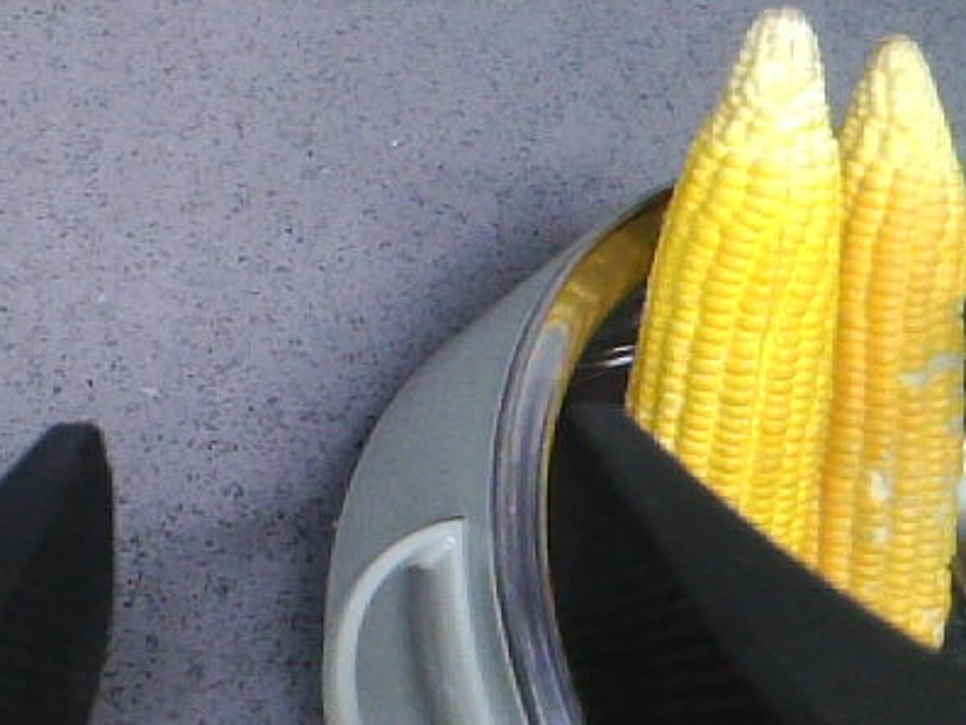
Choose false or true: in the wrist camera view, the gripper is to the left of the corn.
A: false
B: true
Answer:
B
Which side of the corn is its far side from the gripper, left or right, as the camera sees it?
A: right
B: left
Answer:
A
